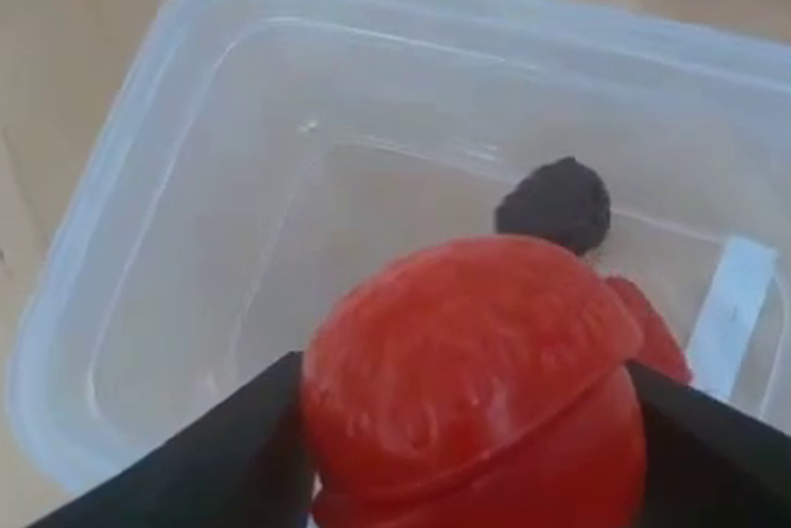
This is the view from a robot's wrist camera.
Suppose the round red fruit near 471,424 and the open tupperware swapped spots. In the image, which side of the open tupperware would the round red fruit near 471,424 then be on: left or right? Left
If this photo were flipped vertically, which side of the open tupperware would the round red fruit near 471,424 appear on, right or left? Right
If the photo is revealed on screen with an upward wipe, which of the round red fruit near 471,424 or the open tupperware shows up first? The round red fruit
